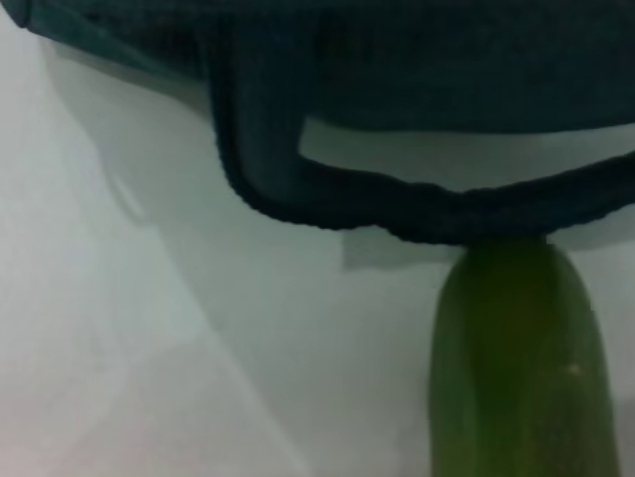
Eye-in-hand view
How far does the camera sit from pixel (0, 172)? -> about 0.242 metres
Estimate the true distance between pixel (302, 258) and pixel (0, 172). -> about 0.090 metres
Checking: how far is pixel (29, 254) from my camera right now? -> about 0.235 metres
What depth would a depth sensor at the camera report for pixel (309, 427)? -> about 0.219 metres
